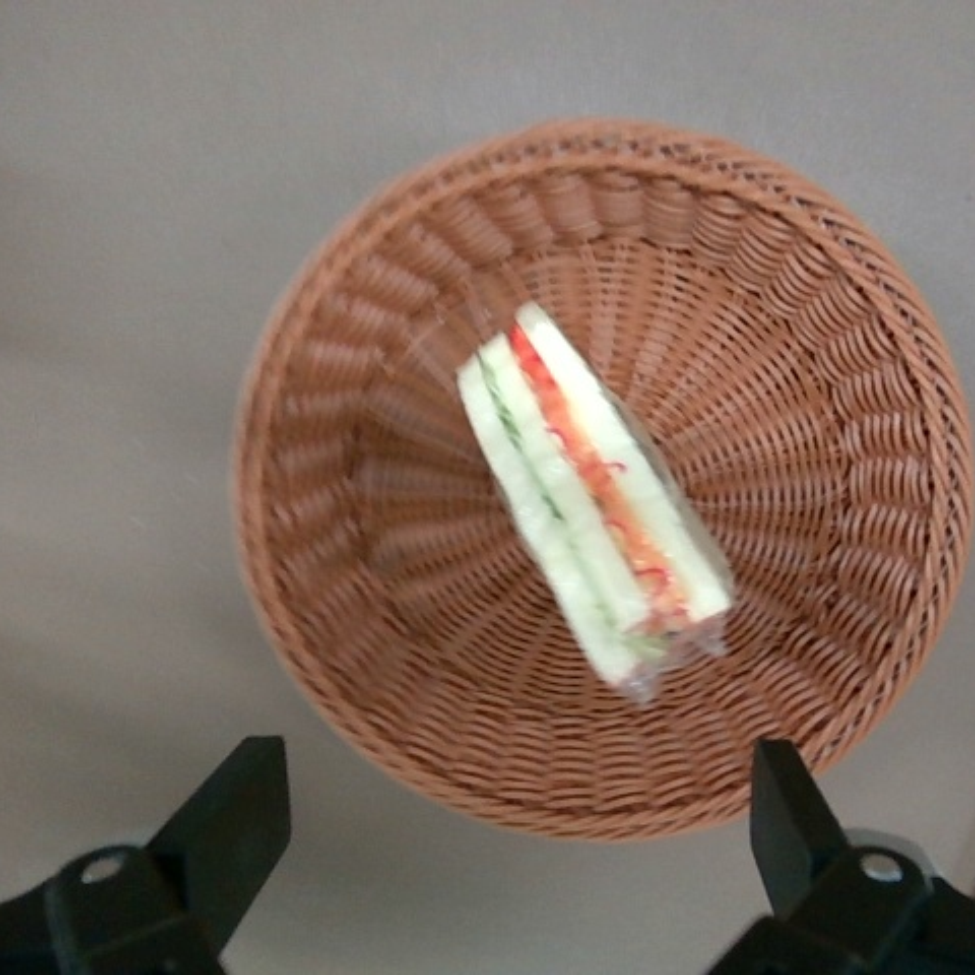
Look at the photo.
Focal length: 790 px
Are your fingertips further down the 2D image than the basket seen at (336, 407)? yes
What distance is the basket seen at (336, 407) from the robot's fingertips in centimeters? 21.4 centimeters
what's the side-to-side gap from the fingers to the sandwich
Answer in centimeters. right: 1.5 centimeters
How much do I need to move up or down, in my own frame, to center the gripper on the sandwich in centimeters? up: 3.4 centimeters
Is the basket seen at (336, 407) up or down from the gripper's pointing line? up
